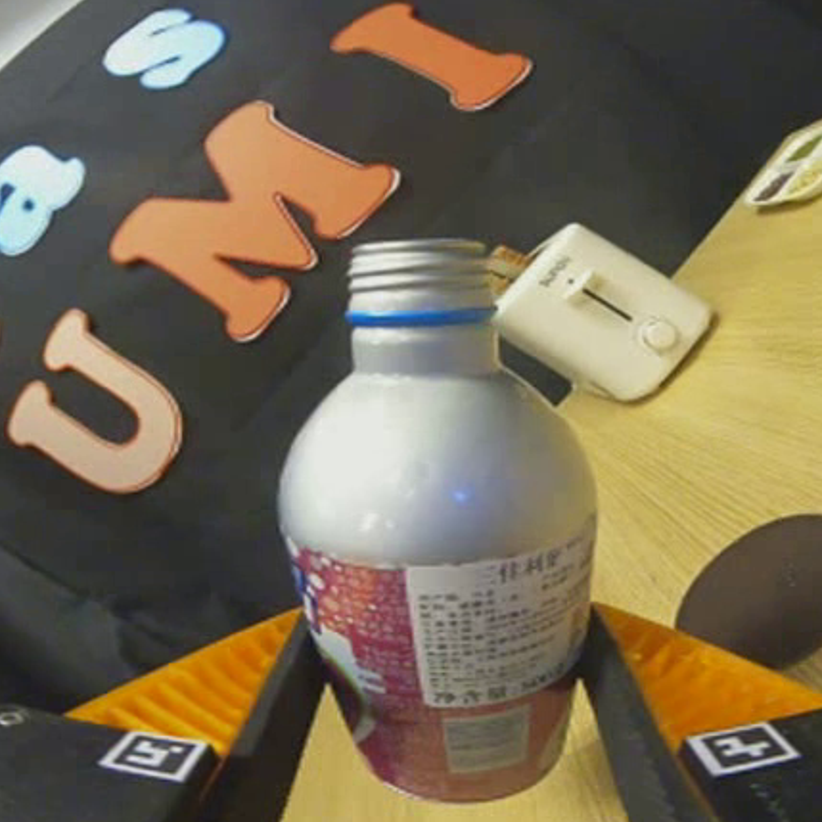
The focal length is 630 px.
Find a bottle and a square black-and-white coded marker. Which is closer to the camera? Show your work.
Bottle: pixel (435, 483), depth ≈ 10.3 cm
Square black-and-white coded marker: pixel (742, 748), depth ≈ 6.9 cm
Comparison: 6.9 < 10.3
Answer: square black-and-white coded marker
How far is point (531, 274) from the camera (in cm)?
52.2
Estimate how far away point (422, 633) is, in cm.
10.7
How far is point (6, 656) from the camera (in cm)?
94.2
